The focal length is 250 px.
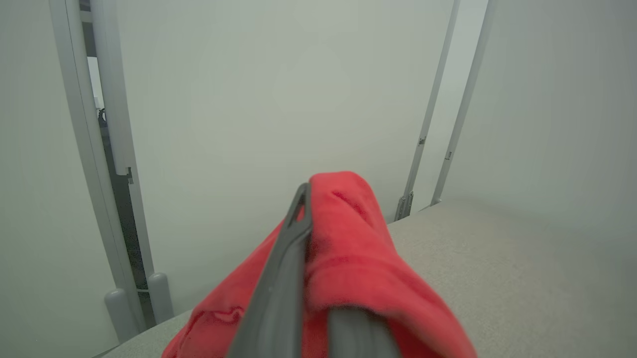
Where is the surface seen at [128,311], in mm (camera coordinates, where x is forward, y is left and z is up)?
(520, 418, -299)

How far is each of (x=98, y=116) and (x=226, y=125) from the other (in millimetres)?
217

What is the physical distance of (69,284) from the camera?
428mm

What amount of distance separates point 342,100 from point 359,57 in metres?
0.129

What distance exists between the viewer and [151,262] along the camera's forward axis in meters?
0.523

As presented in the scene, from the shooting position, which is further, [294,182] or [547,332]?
[294,182]

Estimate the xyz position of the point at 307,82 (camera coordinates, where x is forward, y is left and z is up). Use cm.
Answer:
(62.3, 2.3, 24.5)

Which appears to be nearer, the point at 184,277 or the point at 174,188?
the point at 174,188

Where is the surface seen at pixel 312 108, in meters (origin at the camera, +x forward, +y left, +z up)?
(0.666, 0.010, 0.190)

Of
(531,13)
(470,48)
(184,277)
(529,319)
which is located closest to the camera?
(529,319)

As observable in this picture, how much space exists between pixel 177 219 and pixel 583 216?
1135 mm

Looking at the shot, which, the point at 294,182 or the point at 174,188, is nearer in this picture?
the point at 174,188

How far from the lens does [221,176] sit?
0.561 meters

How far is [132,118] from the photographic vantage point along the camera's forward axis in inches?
16.23

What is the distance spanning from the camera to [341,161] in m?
0.829

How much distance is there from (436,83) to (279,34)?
760 mm

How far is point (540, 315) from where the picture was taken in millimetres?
394

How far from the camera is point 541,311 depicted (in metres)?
0.402

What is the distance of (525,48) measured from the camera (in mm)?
745

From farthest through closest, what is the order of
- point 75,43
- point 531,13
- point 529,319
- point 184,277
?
point 531,13, point 184,277, point 529,319, point 75,43

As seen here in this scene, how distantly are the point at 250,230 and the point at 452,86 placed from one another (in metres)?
0.929

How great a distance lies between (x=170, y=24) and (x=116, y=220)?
373mm

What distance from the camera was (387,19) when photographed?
0.723m
